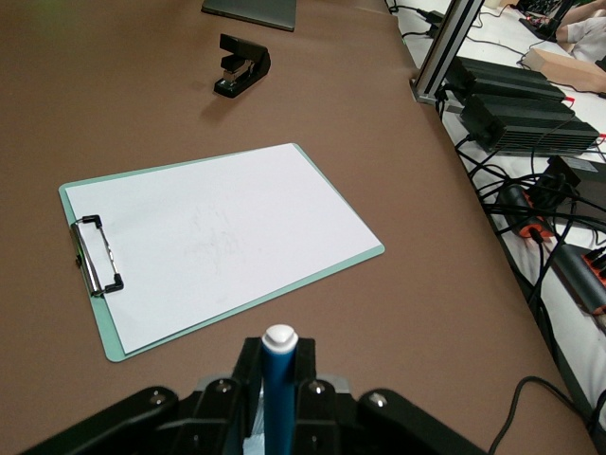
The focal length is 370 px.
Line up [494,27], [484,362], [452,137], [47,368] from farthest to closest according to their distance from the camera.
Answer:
[494,27] → [452,137] → [484,362] → [47,368]

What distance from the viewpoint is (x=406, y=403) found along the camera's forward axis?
110 mm

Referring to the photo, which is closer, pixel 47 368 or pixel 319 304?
pixel 47 368

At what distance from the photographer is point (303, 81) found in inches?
27.44

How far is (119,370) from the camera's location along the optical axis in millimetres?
290

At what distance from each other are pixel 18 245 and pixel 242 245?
0.211 metres

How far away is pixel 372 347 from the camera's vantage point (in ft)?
1.165

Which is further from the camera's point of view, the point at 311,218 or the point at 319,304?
the point at 311,218

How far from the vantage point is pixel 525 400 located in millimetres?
353

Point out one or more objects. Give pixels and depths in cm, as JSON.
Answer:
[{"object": "blue marker", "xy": [277, 393], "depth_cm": 15.3}]

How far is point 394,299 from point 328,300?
0.077 metres

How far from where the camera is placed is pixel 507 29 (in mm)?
1367

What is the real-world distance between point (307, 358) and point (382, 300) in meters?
0.269

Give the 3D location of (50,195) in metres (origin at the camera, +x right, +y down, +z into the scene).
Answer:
(-0.272, -0.036, 0.388)

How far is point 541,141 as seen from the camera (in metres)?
0.687

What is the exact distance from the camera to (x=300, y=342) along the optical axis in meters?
0.151

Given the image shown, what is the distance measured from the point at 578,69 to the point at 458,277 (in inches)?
38.84

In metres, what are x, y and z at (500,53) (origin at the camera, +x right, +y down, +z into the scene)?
(0.610, -0.549, 1.135)
